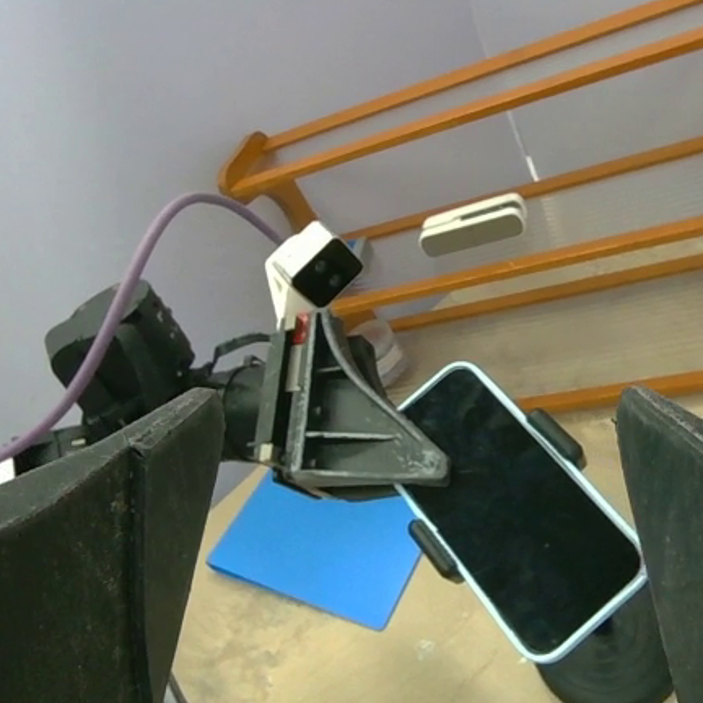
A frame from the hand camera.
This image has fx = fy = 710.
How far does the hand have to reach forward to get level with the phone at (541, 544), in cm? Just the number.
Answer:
5.0
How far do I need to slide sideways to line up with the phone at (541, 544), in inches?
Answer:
right by 2.2
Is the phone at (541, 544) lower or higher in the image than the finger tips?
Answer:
lower
